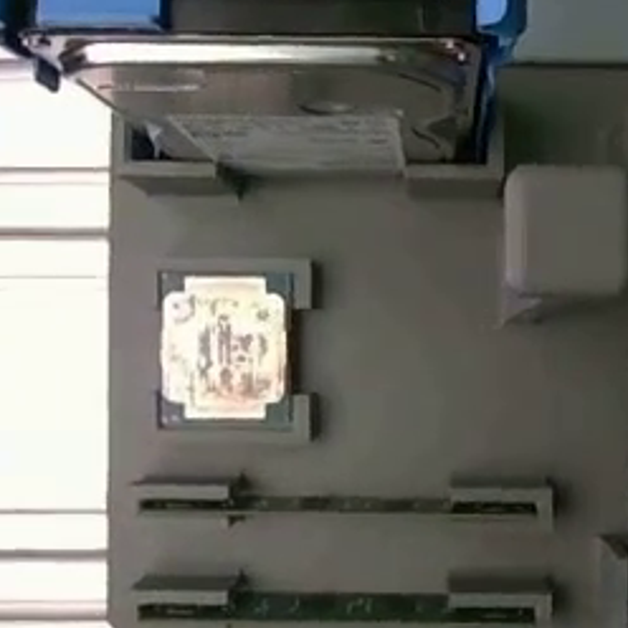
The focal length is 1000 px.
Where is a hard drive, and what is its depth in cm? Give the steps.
Position in the image: (254, 64)
Endpoints: (4, 45), (495, 69)
Span in pixels = √((495 − 4)² + (69 − 45)²) = 492 px
True span ≈ 11.0 cm
Depth = focal length × true span / span in pixels = 1000 × 11.0 / 492 = 22.4 cm
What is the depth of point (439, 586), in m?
0.359
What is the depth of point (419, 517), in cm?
35.9
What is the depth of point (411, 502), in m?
0.356
